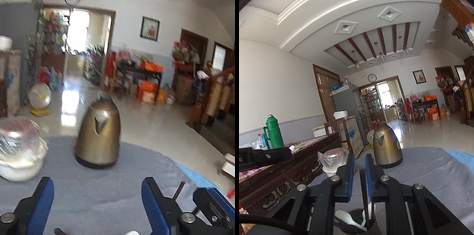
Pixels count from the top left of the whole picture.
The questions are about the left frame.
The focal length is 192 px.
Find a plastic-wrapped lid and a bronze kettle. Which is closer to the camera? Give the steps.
Plastic-wrapped lid: at (17, 148), depth ≈ 47.9 cm
Bronze kettle: at (98, 136), depth ≈ 60.9 cm
Compare the depths: 47.9 < 60.9
Closer: plastic-wrapped lid
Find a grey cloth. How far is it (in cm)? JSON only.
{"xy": [96, 208], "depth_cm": 48.3}
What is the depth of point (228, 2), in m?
2.98
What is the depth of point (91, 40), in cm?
447.9
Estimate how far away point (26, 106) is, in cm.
285.1
